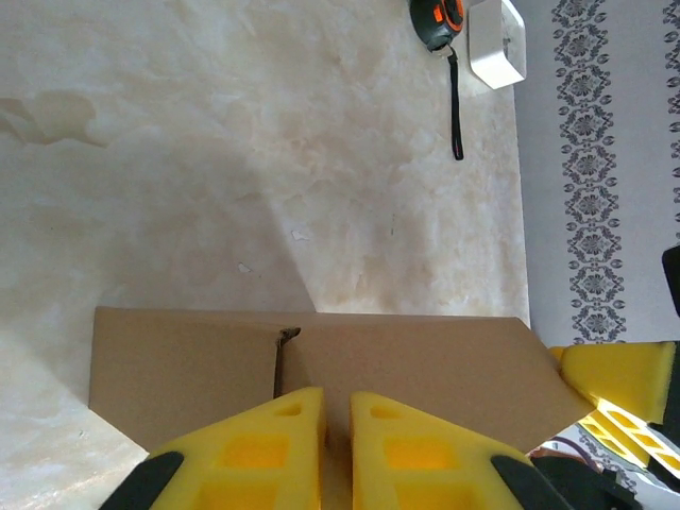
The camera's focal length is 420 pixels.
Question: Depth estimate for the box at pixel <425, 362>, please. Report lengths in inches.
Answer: about 5.3 in

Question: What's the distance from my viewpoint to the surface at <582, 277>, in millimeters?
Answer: about 630 mm

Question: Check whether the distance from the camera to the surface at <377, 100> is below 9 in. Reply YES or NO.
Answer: NO

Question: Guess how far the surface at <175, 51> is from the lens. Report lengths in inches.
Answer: about 9.7 in

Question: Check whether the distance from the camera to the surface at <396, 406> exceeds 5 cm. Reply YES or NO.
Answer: YES

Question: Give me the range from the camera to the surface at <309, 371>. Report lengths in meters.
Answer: about 0.104 m

